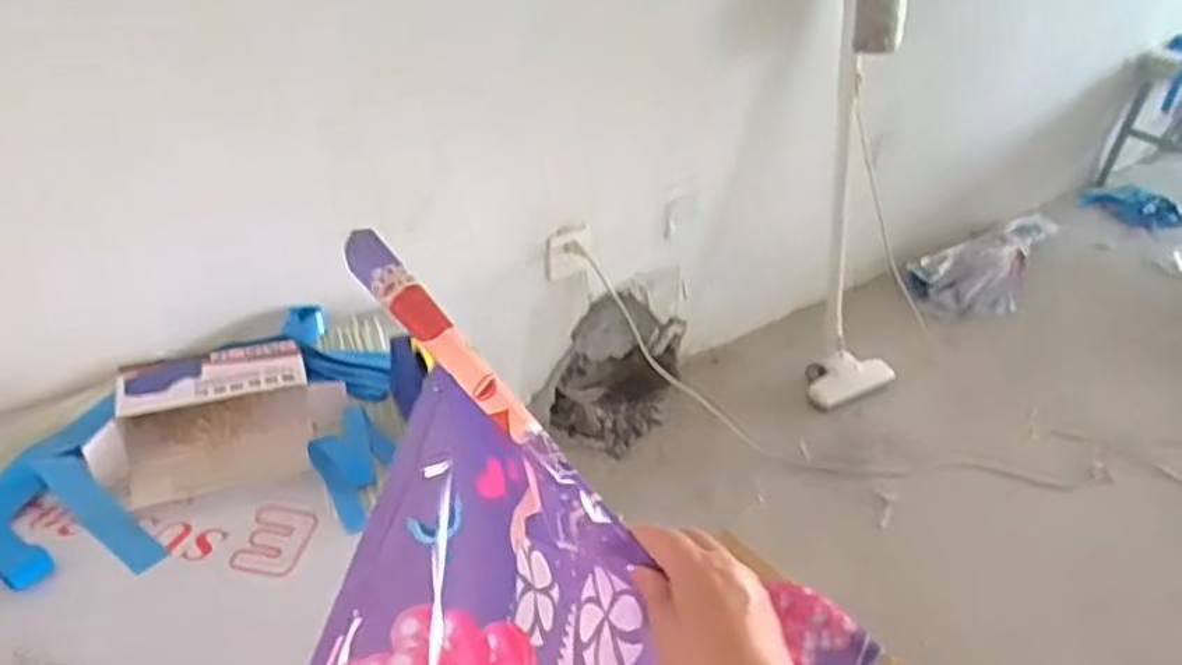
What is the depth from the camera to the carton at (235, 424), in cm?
101.0
